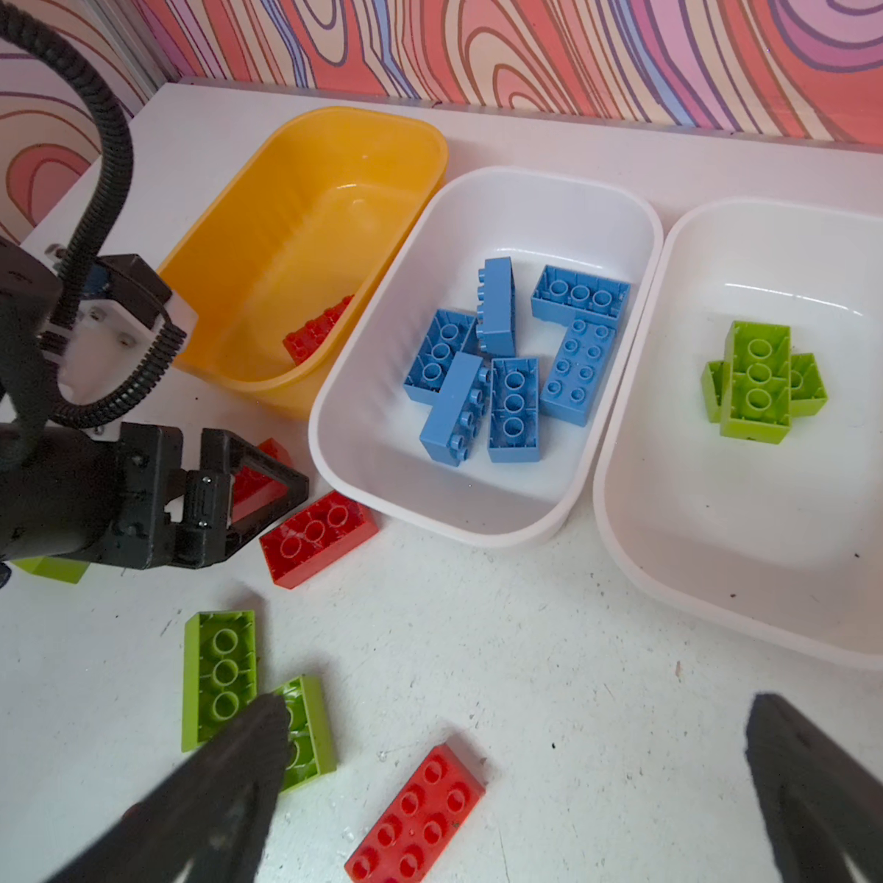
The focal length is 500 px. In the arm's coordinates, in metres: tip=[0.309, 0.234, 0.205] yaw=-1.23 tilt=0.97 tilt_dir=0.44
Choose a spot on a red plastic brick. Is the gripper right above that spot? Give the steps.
Red plastic brick: pixel (413, 832)
Spot straight below the gripper: (559, 721)
Offset right in the image ≈ -0.072 m
Offset up in the image ≈ -0.044 m
Image right, in the arm's axes = (cos(yaw), sin(yaw)) = (cos(-1.23), sin(-1.23)) = (0.334, -0.942)
Image up, in the arm's axes = (-sin(yaw), cos(yaw)) = (0.942, 0.334)
Move = offset right × image right + offset up × image up = -0.072 × (0.334, -0.942) + (-0.044) × (0.942, 0.334) = (-0.065, 0.053) m
Goal = tip + move = (0.309, 0.234) + (-0.065, 0.053) = (0.244, 0.287) m
Length of the move = √((-0.065)² + 0.053²) = 0.084 m
Lined up (within 0.02 m)? 0.084 ≥ 0.02, so no
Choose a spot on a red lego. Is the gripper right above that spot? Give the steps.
Red lego: pixel (256, 488)
Spot straight below the gripper: (559, 721)
Offset right in the image ≈ -0.181 m
Offset up in the image ≈ 0.121 m
Image right, in the arm's axes = (cos(yaw), sin(yaw)) = (cos(-1.23), sin(-1.23)) = (0.334, -0.942)
Image up, in the arm's axes = (-sin(yaw), cos(yaw)) = (0.942, 0.334)
Move = offset right × image right + offset up × image up = -0.181 × (0.334, -0.942) + 0.121 × (0.942, 0.334) = (0.054, 0.211) m
Goal = tip + move = (0.309, 0.234) + (0.054, 0.211) = (0.363, 0.445) m
Length of the move = √(0.054² + 0.211²) = 0.218 m
Lined up (within 0.02 m)? 0.218 ≥ 0.02, so no
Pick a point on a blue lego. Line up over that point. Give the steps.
Blue lego: pixel (511, 372)
Spot straight below the gripper: (559, 721)
Offset right in the image ≈ -0.021 m
Offset up in the image ≈ 0.189 m
Image right, in the arm's axes = (cos(yaw), sin(yaw)) = (cos(-1.23), sin(-1.23)) = (0.334, -0.942)
Image up, in the arm's axes = (-sin(yaw), cos(yaw)) = (0.942, 0.334)
Move = offset right × image right + offset up × image up = -0.021 × (0.334, -0.942) + 0.189 × (0.942, 0.334) = (0.171, 0.083) m
Goal = tip + move = (0.309, 0.234) + (0.171, 0.083) = (0.480, 0.317) m
Length of the move = √(0.171² + 0.083²) = 0.190 m
Lined up to begin with (within 0.02 m)? 0.190 ≥ 0.02, so no
